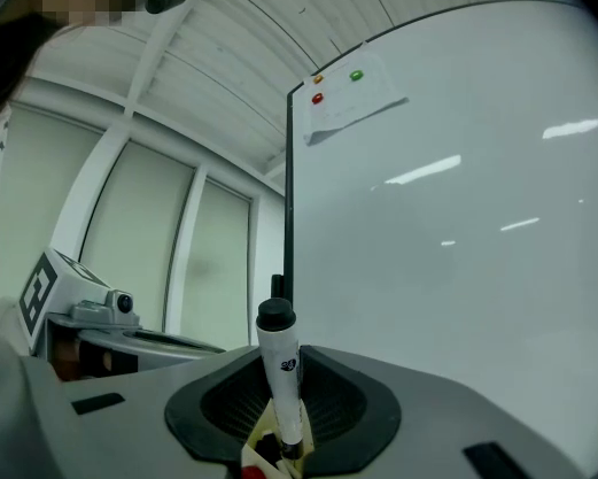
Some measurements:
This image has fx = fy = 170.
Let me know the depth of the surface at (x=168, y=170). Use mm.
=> 1018mm.
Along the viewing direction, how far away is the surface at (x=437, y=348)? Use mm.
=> 87mm.
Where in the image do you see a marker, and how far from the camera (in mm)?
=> (x=281, y=379), 78mm
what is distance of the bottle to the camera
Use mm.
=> Can't see any bottle.
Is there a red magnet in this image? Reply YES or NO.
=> YES.
